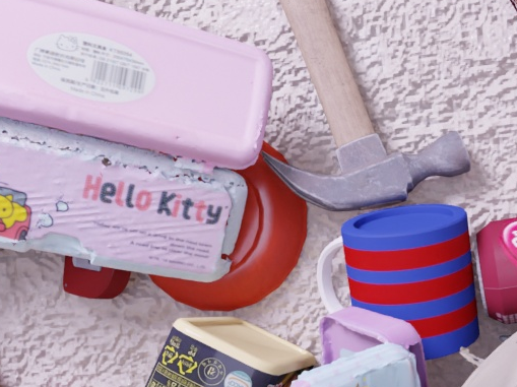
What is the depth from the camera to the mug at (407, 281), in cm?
56.7
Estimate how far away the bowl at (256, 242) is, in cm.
60.3
